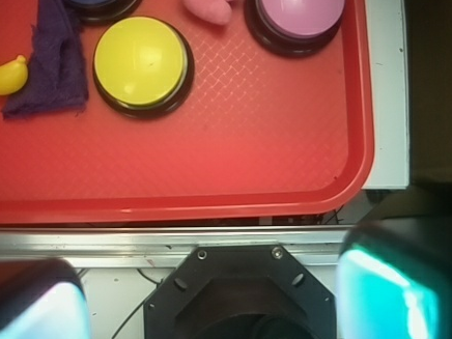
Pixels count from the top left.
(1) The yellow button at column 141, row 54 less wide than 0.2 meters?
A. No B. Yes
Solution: B
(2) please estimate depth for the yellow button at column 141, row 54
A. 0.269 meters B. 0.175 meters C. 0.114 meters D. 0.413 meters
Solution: A
